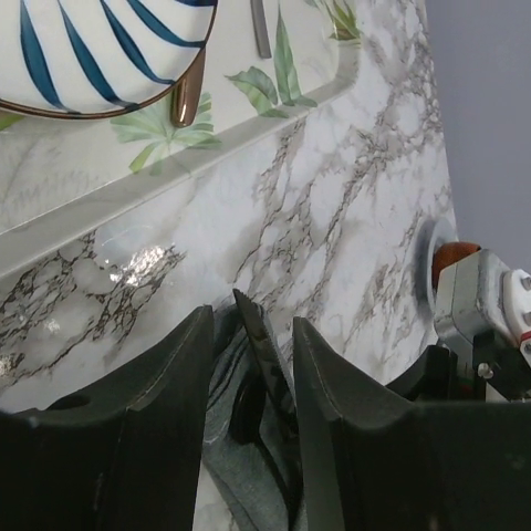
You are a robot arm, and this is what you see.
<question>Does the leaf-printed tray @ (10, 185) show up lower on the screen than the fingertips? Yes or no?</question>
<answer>No.</answer>
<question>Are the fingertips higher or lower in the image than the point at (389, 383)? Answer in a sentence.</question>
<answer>The fingertips are higher in the image.</answer>
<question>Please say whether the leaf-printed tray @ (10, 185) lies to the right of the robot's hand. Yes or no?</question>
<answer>No.</answer>
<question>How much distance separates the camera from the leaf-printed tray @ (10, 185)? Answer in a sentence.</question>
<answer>It's roughly 16.7 cm from the lens.</answer>
